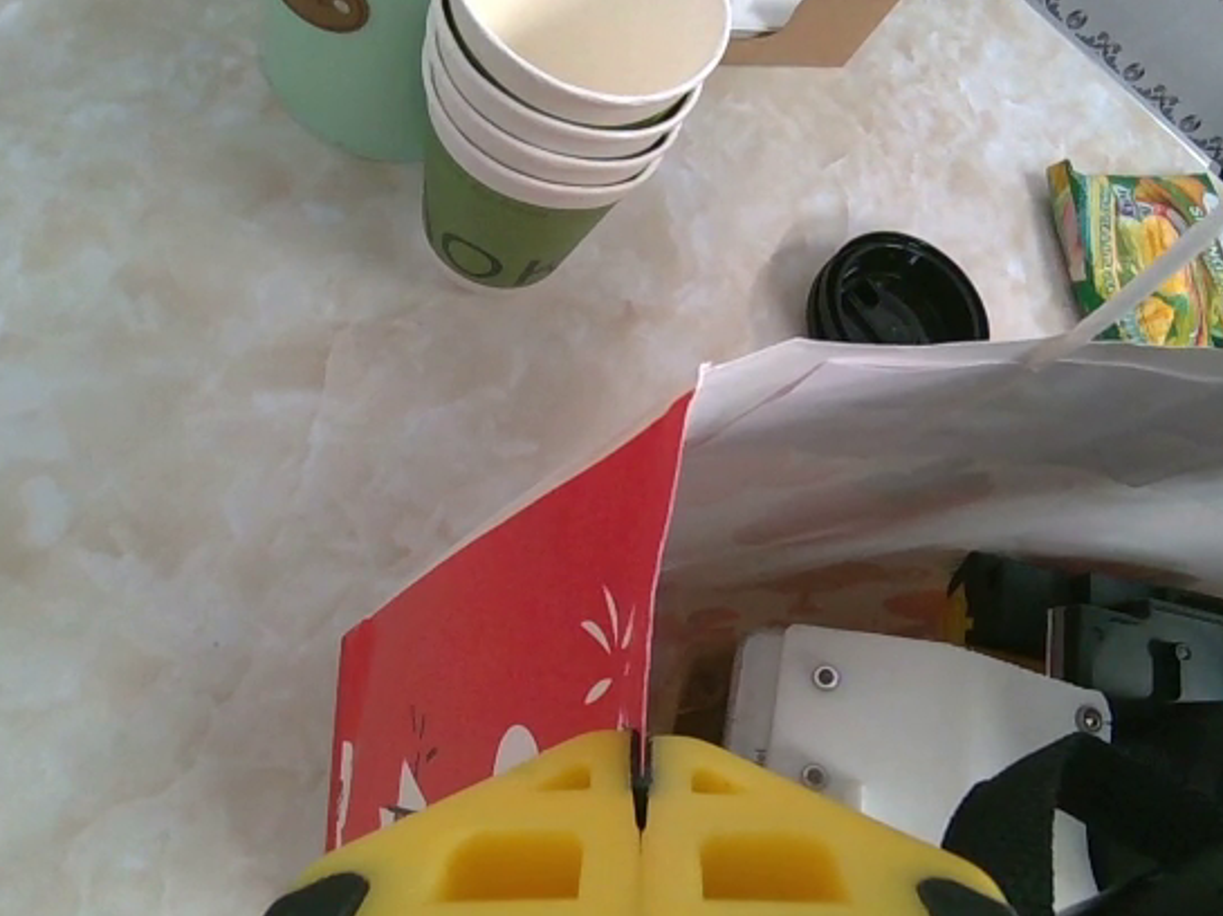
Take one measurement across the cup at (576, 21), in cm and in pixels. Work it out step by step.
Real span ≈ 8.4 cm
Endpoints: (454, 21), (730, 21)
Apparent span = 730 - 454 = 276 px
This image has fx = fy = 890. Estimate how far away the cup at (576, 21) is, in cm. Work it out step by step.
Distance = focal length × real span / apparent span = 890 × 8.4 / 276 = 27.1 cm
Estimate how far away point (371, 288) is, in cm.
37.4
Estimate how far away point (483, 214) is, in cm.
31.7
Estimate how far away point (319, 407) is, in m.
0.35
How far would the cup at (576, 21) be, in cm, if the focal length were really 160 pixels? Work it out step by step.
Distance = focal length × real span / apparent span = 160 × 8.4 / 276 = 4.9 cm
